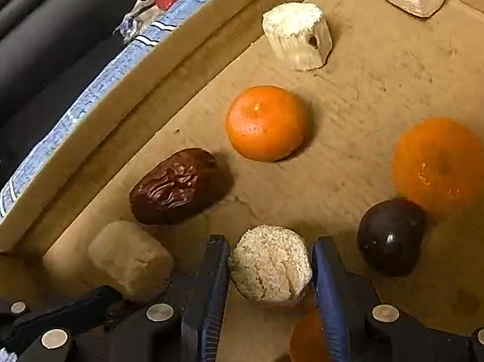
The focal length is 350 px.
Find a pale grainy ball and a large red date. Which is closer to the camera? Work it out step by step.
Pale grainy ball: at (271, 269), depth ≈ 11.0 cm
Large red date: at (179, 185), depth ≈ 14.0 cm
Comparison: 11.0 < 14.0
Closer to the camera: pale grainy ball
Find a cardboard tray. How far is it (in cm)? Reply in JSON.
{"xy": [180, 33], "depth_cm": 16.6}
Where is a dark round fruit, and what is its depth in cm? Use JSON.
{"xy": [391, 237], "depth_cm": 11.0}
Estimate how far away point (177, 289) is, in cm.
9.0
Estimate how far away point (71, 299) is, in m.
0.123
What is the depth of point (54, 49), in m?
0.805
